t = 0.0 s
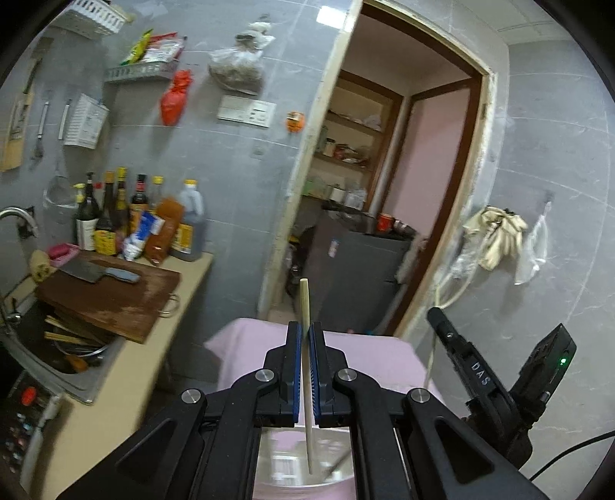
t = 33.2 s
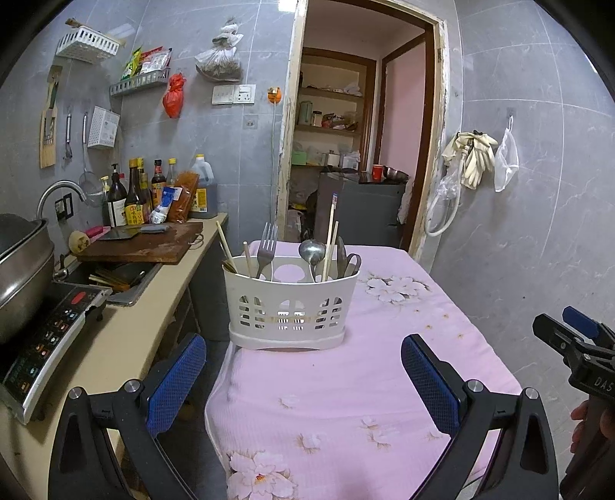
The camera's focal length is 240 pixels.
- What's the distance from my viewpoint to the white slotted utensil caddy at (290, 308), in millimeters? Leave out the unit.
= 310
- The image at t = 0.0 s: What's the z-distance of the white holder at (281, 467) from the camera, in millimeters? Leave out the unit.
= 247
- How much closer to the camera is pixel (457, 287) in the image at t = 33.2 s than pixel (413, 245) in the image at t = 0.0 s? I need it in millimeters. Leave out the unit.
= 348
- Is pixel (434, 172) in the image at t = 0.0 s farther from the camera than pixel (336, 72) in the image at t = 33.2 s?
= no
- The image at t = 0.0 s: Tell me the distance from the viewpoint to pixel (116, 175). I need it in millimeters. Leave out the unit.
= 578
